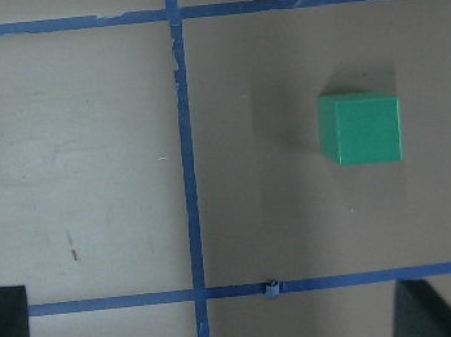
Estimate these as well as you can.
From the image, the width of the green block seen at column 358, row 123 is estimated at 59 mm.
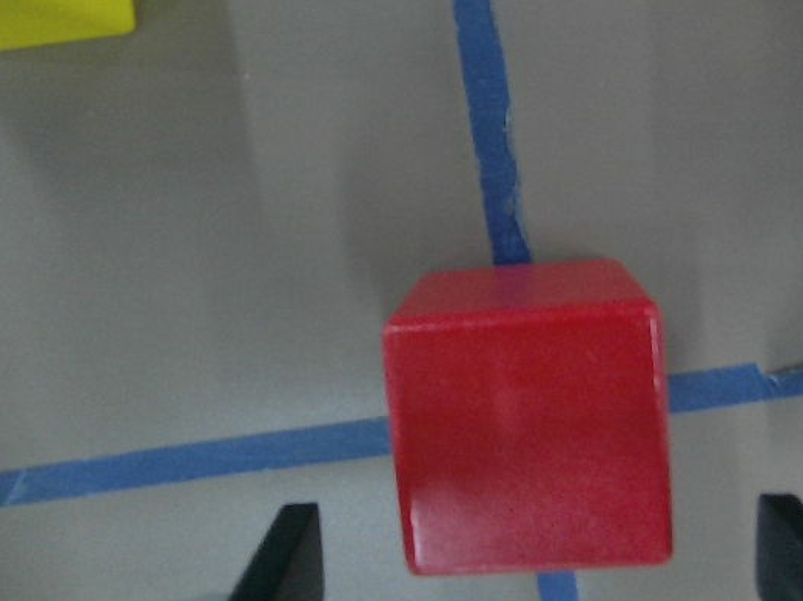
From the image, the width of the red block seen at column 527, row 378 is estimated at 49 mm.
